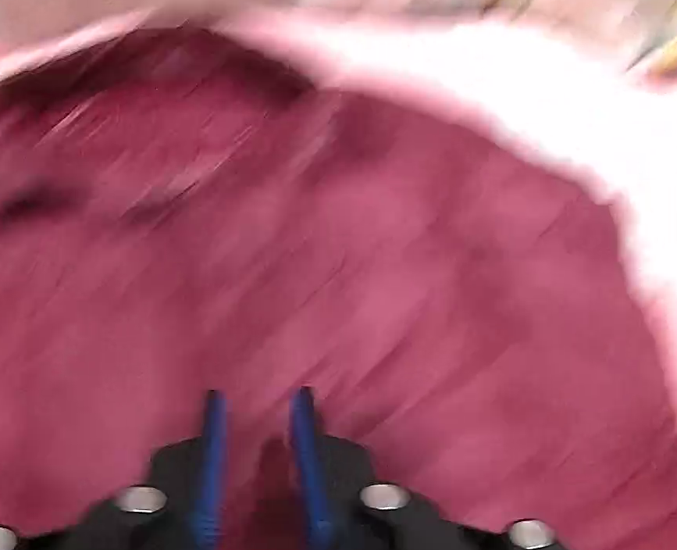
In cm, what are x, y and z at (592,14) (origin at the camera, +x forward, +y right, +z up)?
(37.1, 25.6, 24.5)

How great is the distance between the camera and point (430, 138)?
23.9 centimetres

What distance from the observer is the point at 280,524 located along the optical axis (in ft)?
0.41

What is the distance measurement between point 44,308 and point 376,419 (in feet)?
0.48

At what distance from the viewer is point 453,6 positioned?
38.6 centimetres

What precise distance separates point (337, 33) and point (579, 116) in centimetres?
20.7

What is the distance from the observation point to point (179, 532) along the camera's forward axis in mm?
68

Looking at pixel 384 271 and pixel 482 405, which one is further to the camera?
pixel 384 271

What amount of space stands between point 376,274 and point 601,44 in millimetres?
397

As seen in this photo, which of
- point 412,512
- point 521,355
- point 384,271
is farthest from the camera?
point 384,271

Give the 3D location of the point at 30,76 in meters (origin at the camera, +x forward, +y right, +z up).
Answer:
(0.246, -0.191, 0.131)

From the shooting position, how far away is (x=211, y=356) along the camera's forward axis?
169 mm

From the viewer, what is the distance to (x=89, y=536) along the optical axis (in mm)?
59

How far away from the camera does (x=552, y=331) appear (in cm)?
17.7

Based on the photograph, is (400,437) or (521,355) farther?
(521,355)

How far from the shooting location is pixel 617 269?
19.0cm

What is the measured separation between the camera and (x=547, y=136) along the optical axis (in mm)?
298

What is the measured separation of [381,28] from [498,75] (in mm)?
113

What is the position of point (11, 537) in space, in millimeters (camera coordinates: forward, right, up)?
(55, -50, -42)

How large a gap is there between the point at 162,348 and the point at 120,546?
12.0cm

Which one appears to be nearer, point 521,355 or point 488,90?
point 521,355

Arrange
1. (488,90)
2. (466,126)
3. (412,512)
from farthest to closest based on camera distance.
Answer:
(488,90) > (466,126) > (412,512)

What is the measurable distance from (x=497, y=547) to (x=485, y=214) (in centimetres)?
16.4
